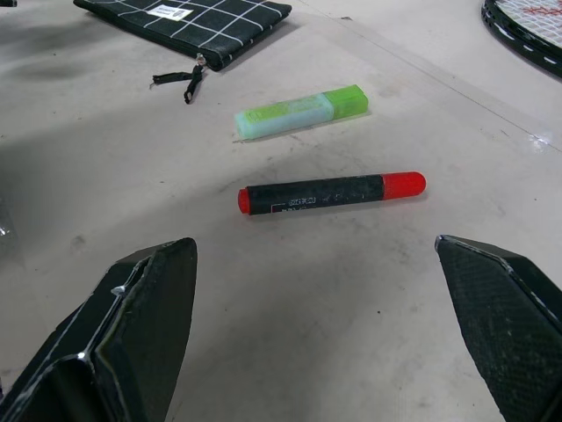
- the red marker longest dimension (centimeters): 12
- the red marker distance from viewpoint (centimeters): 21
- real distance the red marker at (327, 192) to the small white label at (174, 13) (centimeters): 27
